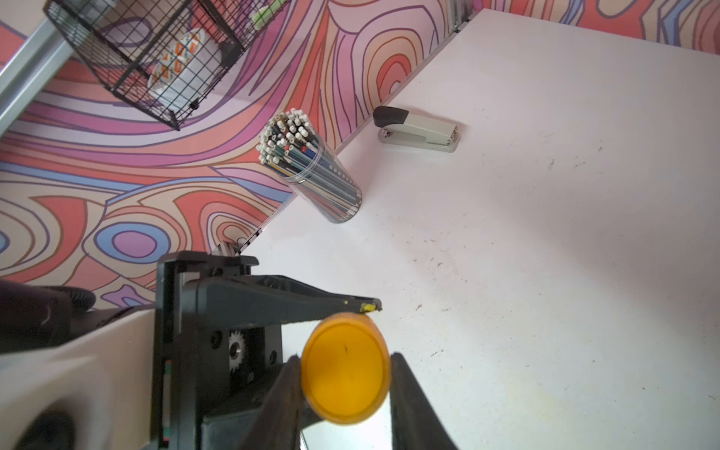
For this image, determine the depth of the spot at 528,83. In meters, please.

0.40 meters

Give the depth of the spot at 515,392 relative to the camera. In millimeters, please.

275 millimeters

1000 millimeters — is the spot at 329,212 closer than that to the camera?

yes

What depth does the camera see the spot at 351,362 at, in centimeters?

9 centimeters

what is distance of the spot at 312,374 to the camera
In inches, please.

4 inches

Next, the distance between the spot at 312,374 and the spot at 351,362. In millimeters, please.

14 millimeters

